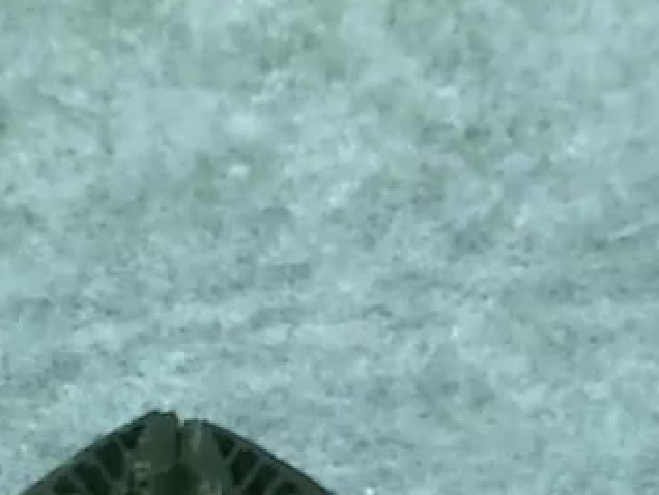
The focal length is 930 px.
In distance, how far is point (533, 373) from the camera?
122 millimetres

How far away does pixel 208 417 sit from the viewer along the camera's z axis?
121mm

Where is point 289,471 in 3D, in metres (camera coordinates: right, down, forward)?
(-0.005, 0.026, 0.107)

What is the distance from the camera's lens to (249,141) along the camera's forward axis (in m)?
0.12

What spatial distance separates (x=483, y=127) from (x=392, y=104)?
1.2 cm

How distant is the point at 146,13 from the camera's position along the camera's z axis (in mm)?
121

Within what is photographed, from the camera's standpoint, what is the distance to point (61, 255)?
0.12 metres

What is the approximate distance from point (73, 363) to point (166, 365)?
0.01 m

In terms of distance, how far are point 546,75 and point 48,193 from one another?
6.6 centimetres

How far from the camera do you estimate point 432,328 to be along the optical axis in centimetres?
12.1

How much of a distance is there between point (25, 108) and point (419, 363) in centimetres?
6.1

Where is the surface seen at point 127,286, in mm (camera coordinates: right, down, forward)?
(-26, 5, 121)

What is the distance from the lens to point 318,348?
121mm

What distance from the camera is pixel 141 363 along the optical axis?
4.75 inches

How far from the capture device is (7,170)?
4.73 inches

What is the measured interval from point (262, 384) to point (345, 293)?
0.053 ft

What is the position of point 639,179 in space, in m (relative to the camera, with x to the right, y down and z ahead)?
(0.039, -0.009, 0.122)

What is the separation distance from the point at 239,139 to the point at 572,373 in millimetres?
52
